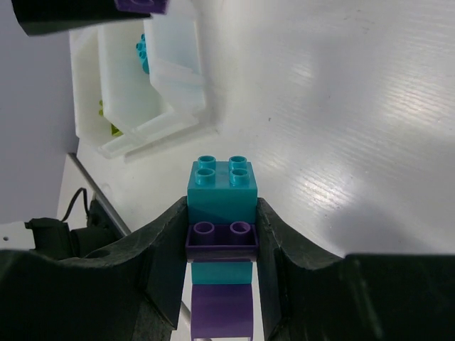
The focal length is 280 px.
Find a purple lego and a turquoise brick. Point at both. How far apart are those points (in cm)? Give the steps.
Purple lego: at (222, 308), depth ≈ 14.1 cm
Turquoise brick: at (217, 273), depth ≈ 14.1 cm
Offset across the image ≈ 1.8 cm
Depth offset = 14.1 − 14.1 = 0.0 cm
Total distance = √(offset across the image² + depth offset²) = √(1.8² + 0.0²) = 1.8 cm
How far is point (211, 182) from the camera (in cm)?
13.0
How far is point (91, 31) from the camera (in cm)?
40.2
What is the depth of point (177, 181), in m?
0.391
